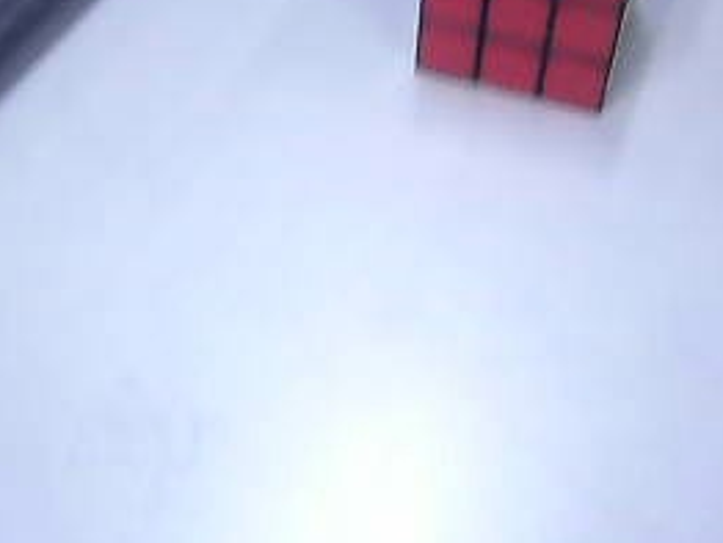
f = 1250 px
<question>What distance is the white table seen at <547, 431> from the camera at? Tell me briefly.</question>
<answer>It's 0.288 metres away.</answer>
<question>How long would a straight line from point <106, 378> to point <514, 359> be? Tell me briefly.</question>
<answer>Around 0.096 metres, point to point.</answer>
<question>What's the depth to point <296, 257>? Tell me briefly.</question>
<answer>Around 0.320 metres.</answer>
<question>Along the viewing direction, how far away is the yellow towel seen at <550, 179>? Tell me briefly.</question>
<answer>No yellow towel in view, so I can't say.</answer>
